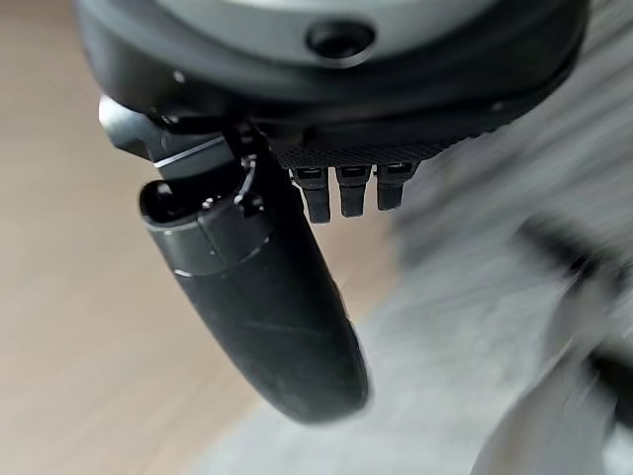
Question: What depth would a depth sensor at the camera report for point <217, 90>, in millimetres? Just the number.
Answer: 49

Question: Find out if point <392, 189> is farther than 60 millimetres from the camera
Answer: Yes

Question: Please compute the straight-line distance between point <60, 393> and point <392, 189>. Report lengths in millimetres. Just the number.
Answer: 342

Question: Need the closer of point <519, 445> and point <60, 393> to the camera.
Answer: point <519, 445>

